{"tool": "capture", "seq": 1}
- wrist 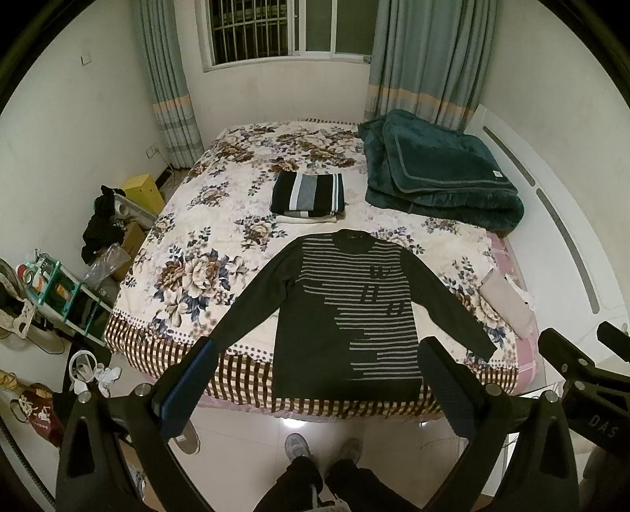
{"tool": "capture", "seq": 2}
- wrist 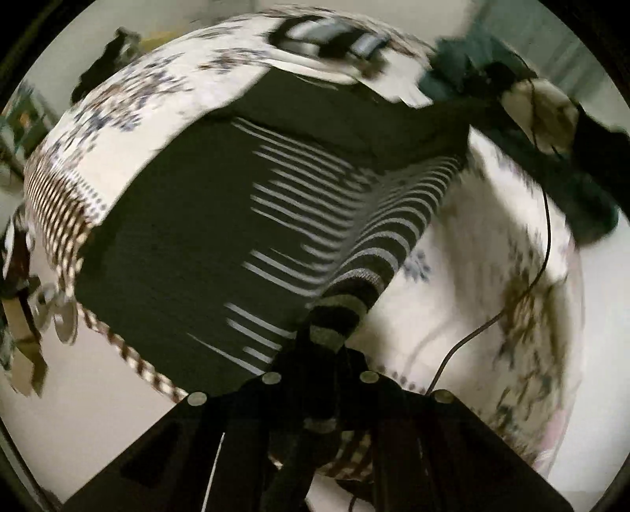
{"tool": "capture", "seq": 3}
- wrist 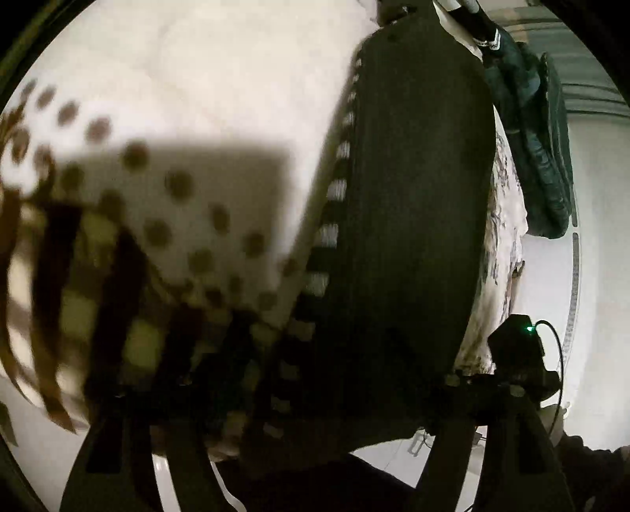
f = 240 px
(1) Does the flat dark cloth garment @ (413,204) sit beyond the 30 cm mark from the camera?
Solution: No
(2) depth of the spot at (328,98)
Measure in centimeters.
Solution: 10.9 cm
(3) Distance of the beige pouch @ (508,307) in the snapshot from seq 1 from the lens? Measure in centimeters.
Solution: 71.4 cm
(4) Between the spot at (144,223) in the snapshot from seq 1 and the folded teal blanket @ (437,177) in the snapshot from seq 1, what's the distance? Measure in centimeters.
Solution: 193.5 cm
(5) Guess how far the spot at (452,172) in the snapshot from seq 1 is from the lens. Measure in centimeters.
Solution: 85.4 cm
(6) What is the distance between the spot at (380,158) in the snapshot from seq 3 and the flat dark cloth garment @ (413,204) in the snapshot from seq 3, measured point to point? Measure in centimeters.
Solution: 3.8 cm
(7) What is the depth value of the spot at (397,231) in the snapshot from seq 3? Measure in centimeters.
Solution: 13.9 cm
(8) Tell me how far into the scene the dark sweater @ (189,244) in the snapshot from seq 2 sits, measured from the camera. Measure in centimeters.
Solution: 24.8 cm
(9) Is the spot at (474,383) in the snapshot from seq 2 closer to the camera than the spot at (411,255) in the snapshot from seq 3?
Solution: No
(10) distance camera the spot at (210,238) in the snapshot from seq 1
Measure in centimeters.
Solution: 93.8 cm
